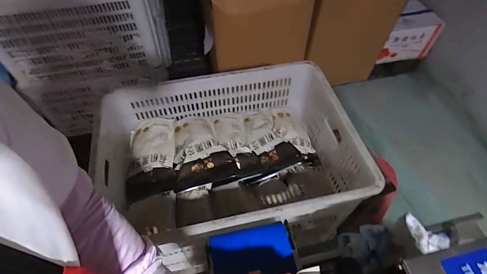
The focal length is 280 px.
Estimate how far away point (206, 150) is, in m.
0.776
